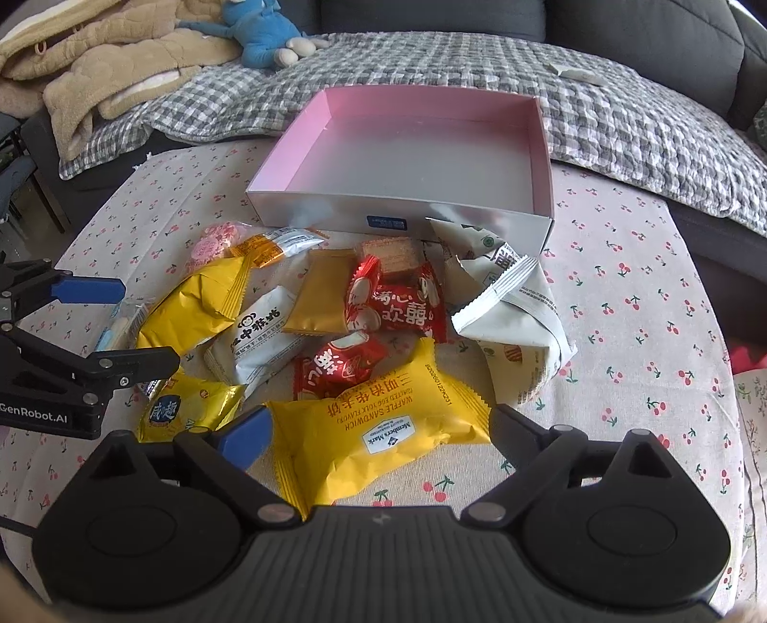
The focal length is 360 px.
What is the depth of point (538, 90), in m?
0.337
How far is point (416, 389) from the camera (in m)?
0.169
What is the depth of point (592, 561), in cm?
3.8
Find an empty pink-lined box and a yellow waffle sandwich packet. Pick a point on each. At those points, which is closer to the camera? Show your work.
Empty pink-lined box: at (331, 211), depth ≈ 27.5 cm
Yellow waffle sandwich packet: at (384, 432), depth ≈ 15.7 cm
Comparison: 15.7 < 27.5
Closer to the camera: yellow waffle sandwich packet
